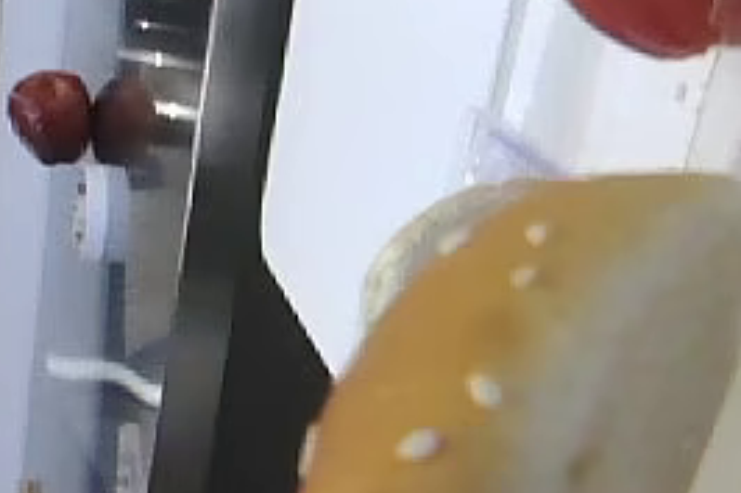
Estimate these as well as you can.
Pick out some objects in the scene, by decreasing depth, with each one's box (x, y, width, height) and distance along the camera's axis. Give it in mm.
red apple: [8, 70, 84, 94]; 1198 mm
red apple: [92, 75, 64, 89]; 1127 mm

